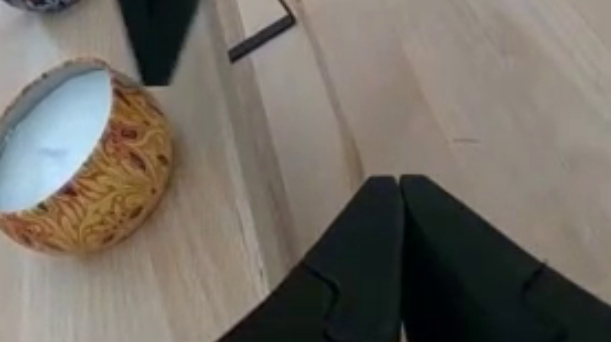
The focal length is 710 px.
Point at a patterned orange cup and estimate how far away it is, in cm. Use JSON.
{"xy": [80, 153], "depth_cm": 21.2}
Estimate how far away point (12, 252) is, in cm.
25.3
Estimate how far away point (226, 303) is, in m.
0.197
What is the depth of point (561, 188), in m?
0.331
